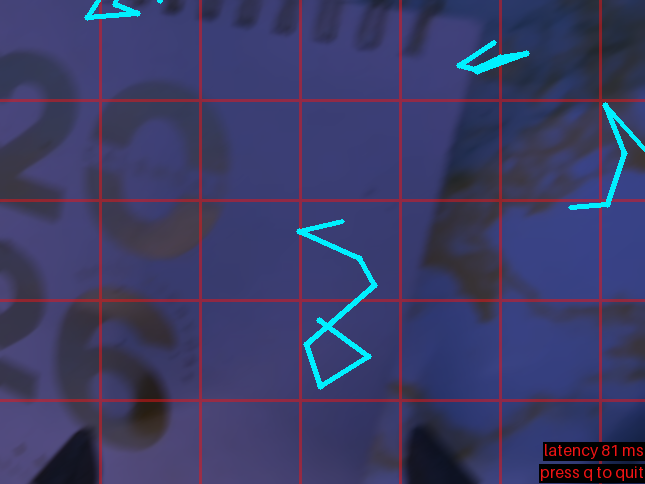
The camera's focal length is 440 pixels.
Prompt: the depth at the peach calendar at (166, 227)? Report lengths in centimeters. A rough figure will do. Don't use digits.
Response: ten centimetres

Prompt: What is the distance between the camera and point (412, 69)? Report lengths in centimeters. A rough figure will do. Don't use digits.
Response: nine centimetres

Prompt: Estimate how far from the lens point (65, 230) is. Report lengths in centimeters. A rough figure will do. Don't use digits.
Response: ten centimetres

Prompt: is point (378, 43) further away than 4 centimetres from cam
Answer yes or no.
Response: yes

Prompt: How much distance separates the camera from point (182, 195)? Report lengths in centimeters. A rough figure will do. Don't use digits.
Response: nine centimetres

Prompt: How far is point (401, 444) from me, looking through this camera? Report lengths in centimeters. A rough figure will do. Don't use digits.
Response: eleven centimetres

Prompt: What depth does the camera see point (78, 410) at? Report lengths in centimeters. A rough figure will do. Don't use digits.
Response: eleven centimetres

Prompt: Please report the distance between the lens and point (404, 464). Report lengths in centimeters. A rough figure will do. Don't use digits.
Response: eleven centimetres

